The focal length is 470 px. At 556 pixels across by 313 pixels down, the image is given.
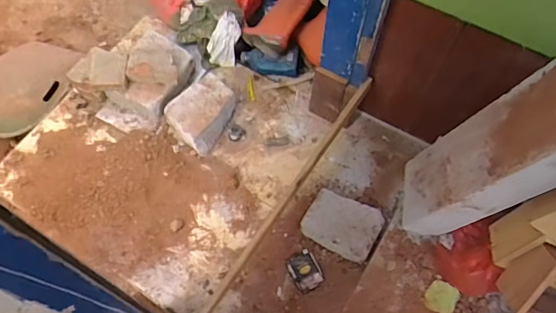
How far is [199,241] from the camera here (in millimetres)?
1342

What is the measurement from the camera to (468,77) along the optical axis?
3.487ft

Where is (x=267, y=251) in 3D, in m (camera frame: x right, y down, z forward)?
(-0.030, 0.267, 1.313)

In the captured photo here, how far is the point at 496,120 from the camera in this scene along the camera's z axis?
92.9cm

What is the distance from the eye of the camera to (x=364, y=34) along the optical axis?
1.14 metres

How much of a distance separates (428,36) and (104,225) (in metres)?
1.02

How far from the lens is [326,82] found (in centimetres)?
137.6

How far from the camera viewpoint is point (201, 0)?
1.63 meters

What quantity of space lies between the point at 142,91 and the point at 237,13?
398mm

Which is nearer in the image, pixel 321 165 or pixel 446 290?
pixel 446 290

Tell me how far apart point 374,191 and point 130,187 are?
29.06 inches

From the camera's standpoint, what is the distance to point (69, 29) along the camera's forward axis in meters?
1.90

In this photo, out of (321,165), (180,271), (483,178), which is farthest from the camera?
(321,165)

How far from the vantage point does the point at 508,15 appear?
817 mm

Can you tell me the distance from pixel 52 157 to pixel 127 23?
76.2 cm

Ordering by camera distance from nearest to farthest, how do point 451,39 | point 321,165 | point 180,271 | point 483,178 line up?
point 483,178 < point 451,39 < point 180,271 < point 321,165

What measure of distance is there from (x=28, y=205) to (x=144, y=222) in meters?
0.35

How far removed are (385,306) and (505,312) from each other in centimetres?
30.4

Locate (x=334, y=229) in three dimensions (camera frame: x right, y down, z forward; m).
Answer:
(0.155, 0.200, 1.280)

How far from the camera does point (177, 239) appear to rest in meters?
1.34

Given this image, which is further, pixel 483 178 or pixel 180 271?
pixel 180 271

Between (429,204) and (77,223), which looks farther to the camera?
(77,223)

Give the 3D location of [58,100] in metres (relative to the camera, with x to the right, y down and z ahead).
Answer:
(-0.730, -0.184, 1.555)
